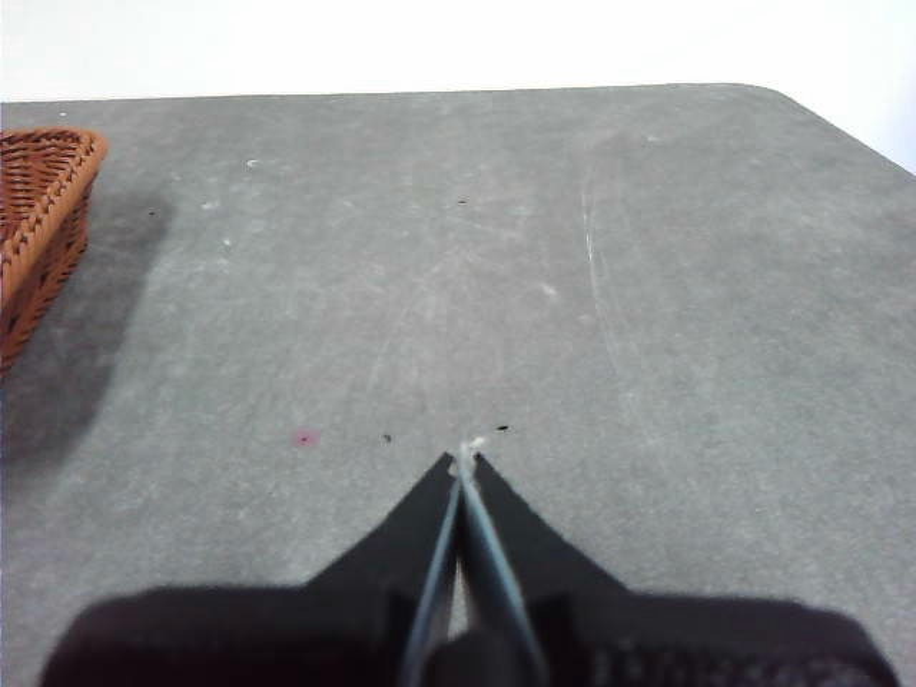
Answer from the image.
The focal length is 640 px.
Prompt: Relative to the hand, does the woven basket at (x=39, y=209) fall on the left or right?
Response: Left

Prompt: Wrist camera view: which way, up or down, to aim the gripper at the woven basket at (x=39, y=209)?
Response: Up

Prompt: how much further forward from the gripper tips to the woven basket at (x=39, y=209)
I need it in m. Round it.
Response: About 0.22 metres

